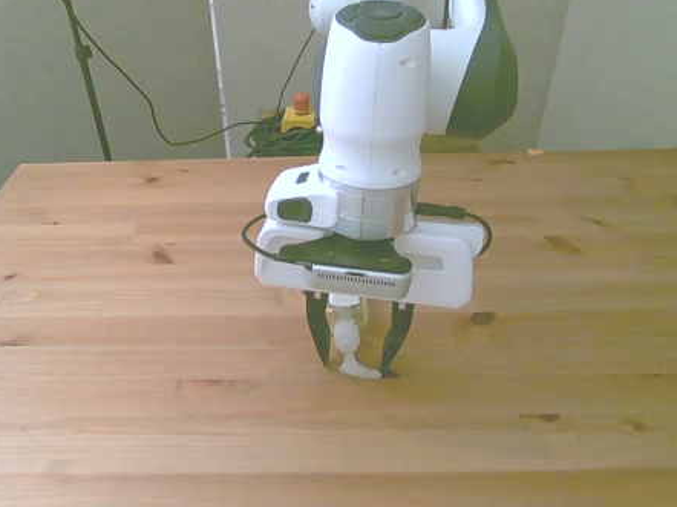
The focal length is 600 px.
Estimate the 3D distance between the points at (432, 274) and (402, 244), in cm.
4.0
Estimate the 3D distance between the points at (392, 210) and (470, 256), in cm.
8.5
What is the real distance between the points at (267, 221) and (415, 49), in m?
0.196
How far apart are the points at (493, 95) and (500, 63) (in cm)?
2.7
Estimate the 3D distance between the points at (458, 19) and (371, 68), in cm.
18.8
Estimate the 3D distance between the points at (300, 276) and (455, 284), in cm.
13.9
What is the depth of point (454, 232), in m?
0.513
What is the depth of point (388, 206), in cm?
48.5
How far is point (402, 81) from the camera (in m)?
0.440
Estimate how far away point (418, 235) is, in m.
0.515
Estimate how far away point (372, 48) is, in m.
0.433
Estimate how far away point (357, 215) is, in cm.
49.0
